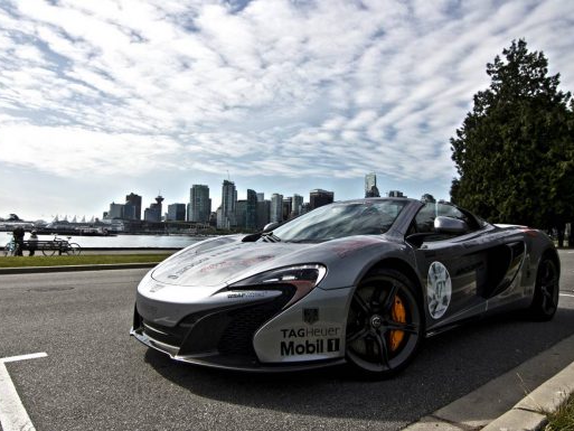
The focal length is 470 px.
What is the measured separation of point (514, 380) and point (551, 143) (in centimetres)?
4264

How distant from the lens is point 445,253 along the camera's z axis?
154 inches

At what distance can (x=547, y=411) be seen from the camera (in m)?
2.49

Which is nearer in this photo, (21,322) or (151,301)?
(151,301)

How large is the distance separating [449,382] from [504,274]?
75.6 inches

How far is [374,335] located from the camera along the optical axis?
3.14m

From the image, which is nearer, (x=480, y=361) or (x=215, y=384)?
(x=215, y=384)

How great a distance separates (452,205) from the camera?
192 inches

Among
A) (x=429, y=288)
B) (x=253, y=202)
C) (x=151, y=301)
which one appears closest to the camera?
(x=151, y=301)

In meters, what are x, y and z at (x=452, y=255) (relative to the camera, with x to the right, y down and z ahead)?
(1.39, 0.34, 3.98)

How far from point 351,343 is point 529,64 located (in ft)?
157

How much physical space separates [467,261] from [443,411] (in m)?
1.84

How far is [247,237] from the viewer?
164 inches

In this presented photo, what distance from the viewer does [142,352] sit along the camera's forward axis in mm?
3608

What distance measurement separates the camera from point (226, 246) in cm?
379

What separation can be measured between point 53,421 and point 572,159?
43691mm

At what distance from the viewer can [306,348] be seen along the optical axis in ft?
9.16

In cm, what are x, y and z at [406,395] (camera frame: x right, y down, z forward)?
(73, 110, 288)

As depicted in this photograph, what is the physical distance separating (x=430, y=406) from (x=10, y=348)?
10.4ft

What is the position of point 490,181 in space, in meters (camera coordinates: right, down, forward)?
(18.37, -3.02, 42.99)

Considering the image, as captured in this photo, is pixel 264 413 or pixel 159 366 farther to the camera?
pixel 159 366

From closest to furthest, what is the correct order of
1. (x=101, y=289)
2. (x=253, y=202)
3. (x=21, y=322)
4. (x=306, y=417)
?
(x=306, y=417), (x=21, y=322), (x=101, y=289), (x=253, y=202)

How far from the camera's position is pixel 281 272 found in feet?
9.38
